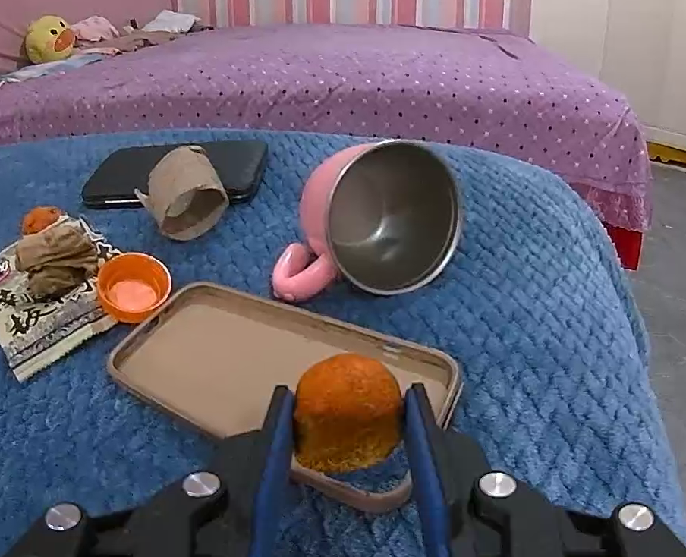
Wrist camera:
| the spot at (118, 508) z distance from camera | 141 mm. |
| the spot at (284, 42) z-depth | 1467 mm. |
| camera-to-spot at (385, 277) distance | 248 mm. |
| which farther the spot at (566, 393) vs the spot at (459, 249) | The spot at (459, 249). |
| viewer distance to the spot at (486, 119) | 870 mm. |
